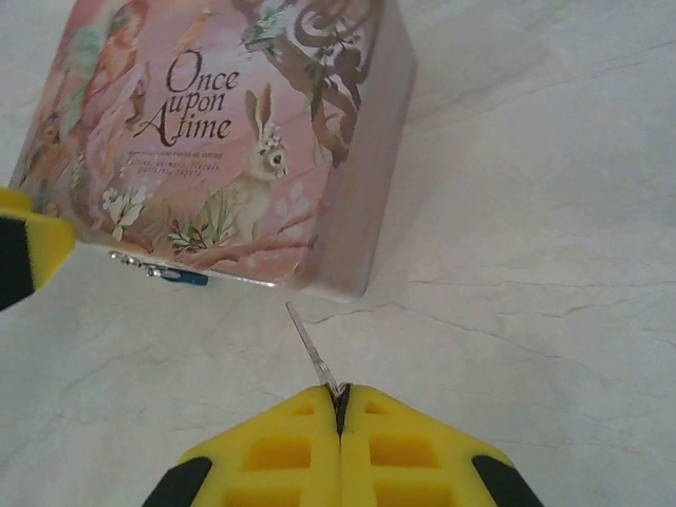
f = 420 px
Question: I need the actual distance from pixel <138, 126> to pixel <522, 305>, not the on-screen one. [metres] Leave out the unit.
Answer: 0.239

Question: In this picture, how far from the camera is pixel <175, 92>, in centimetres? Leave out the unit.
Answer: 23.6

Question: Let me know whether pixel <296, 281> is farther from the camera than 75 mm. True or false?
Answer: True.

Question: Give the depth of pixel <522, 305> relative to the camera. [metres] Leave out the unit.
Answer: 0.219

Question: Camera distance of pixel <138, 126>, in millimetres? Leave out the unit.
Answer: 243

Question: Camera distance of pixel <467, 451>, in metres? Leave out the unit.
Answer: 0.064

